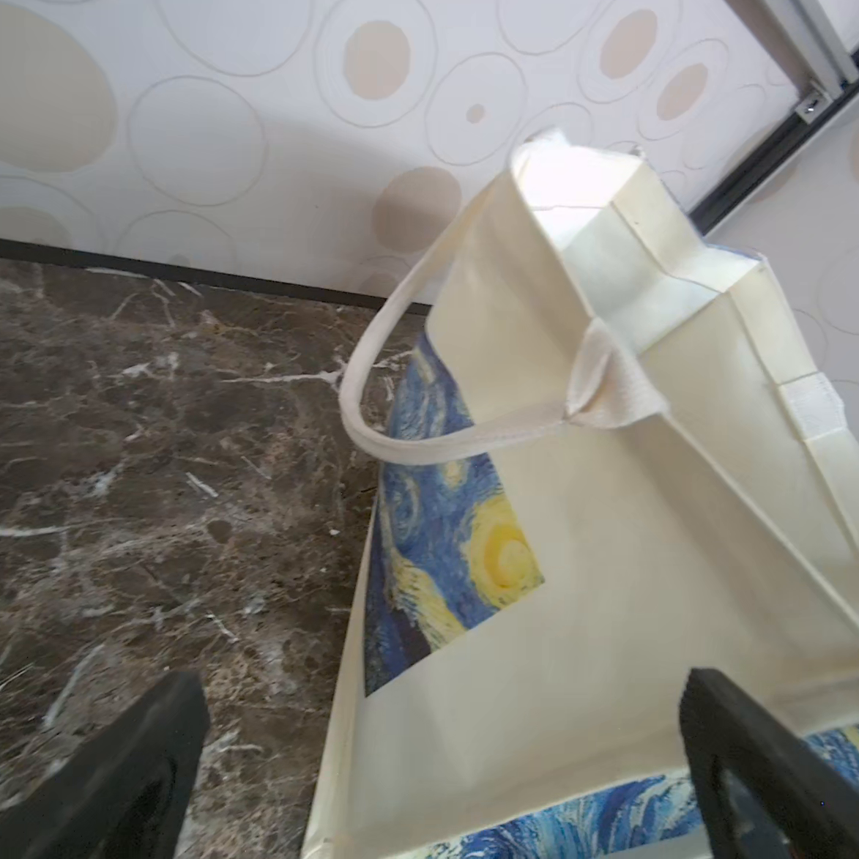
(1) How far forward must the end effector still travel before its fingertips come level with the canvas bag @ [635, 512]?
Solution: I'd say 3.0 inches.
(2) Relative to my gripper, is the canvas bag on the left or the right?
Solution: Hmm, right.
